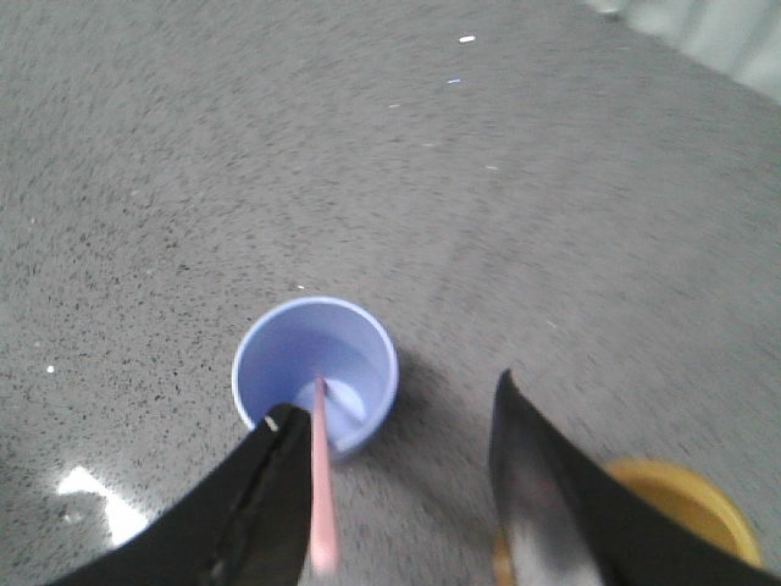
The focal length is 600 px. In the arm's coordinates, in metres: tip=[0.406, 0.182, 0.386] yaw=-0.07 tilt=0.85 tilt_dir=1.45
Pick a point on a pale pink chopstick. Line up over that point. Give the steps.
Pale pink chopstick: at (323, 542)
Going straight down, the gripper lands at: (379, 548)
Gap right in the image ≈ -0.019 m
Gap up in the image ≈ -0.011 m
Image right, in the arm's axes = (cos(yaw), sin(yaw)) = (cos(-0.07), sin(-0.07)) = (0.998, -0.070)
Image up, in the arm's axes = (-sin(yaw), cos(yaw)) = (0.070, 0.998)
Move = gap right · image right + gap up · image up = -0.019 · (0.998, -0.070) + (-0.011) · (0.070, 0.998) = (-0.020, -0.010) m
New position = tip + move = (0.406, 0.182) + (-0.020, -0.010) = (0.386, 0.172) m
Length of the move = √((-0.020)² + (-0.010)²) = 0.022 m
Already lined up (within 0.02 m)? 0.022 ≥ 0.02, so no
